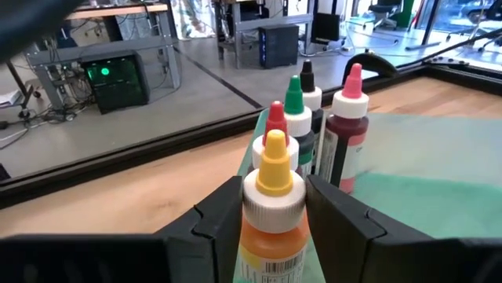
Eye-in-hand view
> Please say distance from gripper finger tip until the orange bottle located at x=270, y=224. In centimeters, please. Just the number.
1.6
